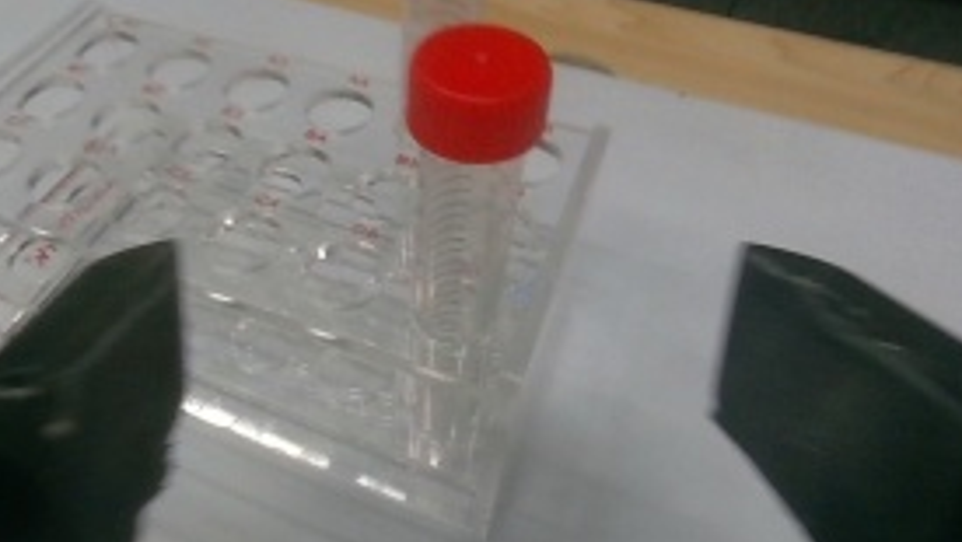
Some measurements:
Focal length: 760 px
**Question:** For my lab report, what is the width of the red cap at (484, 71)? A rough figure will do.
**Answer:** 2 centimeters

**Question:** Find the depth of the red cap at (484, 71).
[A] 11 centimeters
[B] 19 centimeters
**Answer:** [A] 11 centimeters

